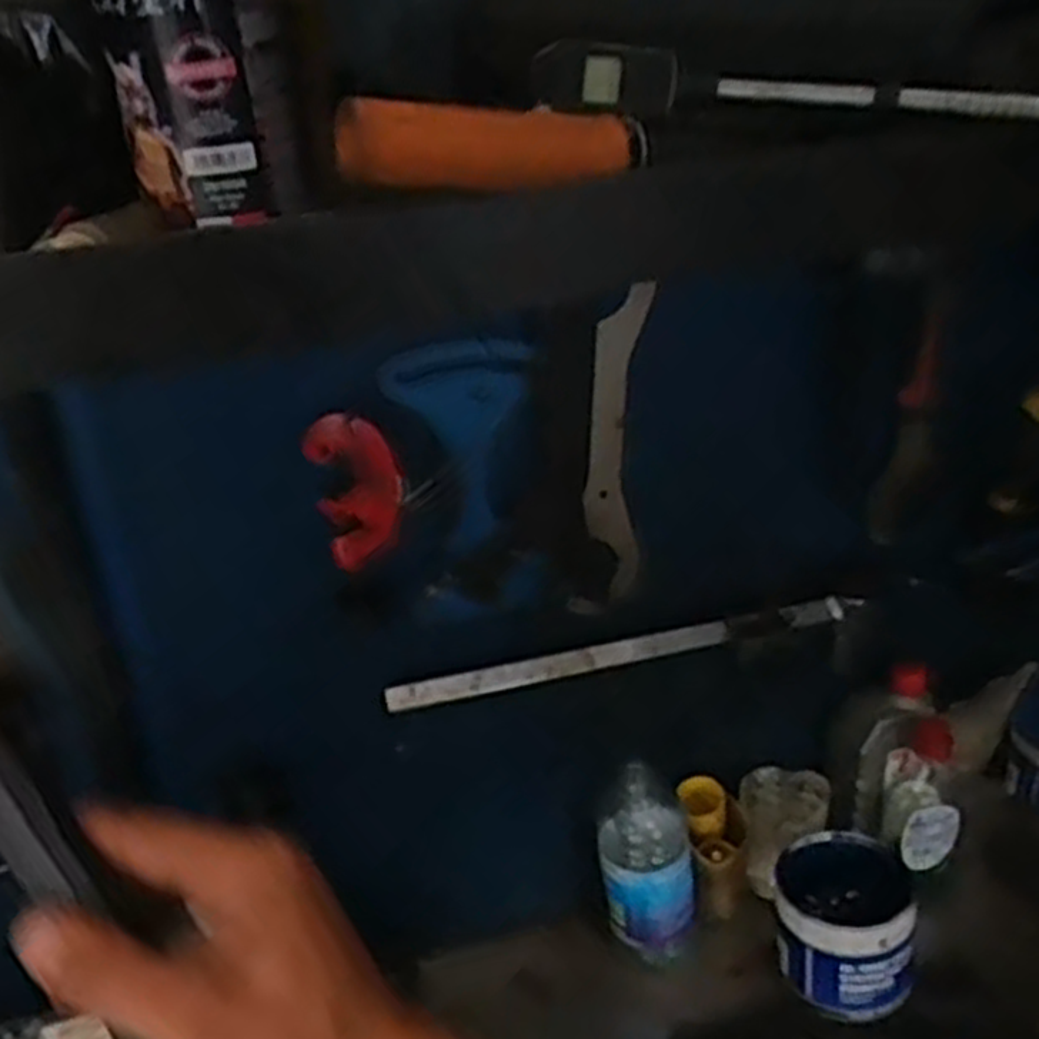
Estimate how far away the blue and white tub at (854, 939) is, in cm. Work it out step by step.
Edge pixels: (845, 832), (845, 1022)
Real size ~ 14.5 cm
Size in the image = 1022 - 832 = 190 px
Focal length ~ 1070 px
Depth = focal length * real size / size in the image = 1070 * 14.5 / 190 = 81.7 cm
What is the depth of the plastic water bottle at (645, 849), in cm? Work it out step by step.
Edge pixels: (631, 760), (662, 962)
Real size ~ 16.1 cm
Size in the image = sqrt((662 - 631)**2 + (962 - 760)**2) = 204 px
Depth = focal length * real size / size in the image = 1070 * 16.1 / 204 = 84.4 cm
